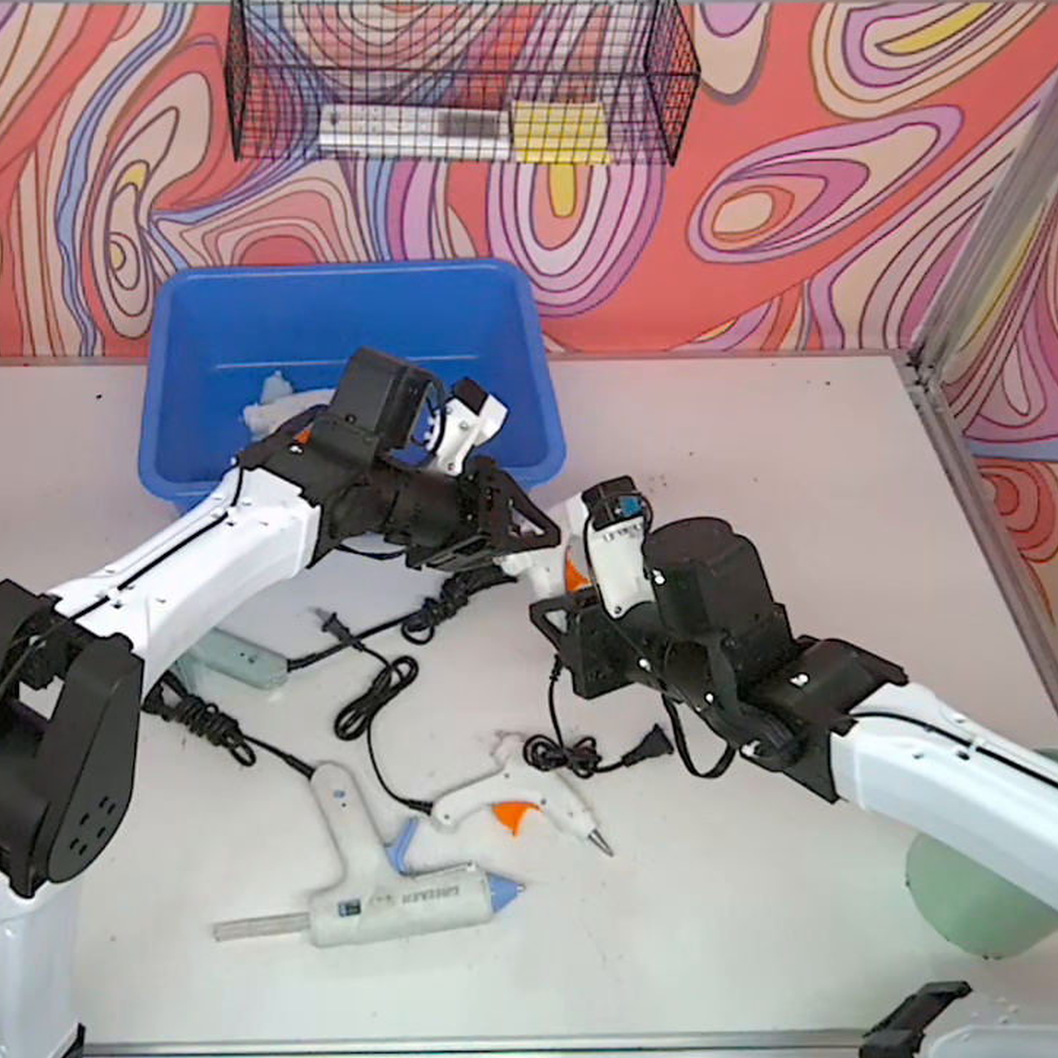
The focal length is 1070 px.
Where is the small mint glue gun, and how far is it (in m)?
(276, 392), 1.163 m
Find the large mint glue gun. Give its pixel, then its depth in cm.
(240, 656), 96.0 cm
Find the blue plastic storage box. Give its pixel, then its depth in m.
(231, 329), 1.165 m
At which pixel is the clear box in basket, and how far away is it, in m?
(347, 130), 0.838 m
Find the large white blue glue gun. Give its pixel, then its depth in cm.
(380, 897), 81.0 cm
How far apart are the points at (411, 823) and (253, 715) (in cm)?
17.1
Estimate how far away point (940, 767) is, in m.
0.535
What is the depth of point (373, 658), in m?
0.987
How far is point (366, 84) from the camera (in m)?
1.030
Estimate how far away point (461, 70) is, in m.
1.005
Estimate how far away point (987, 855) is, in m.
0.518
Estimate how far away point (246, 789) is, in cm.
91.0
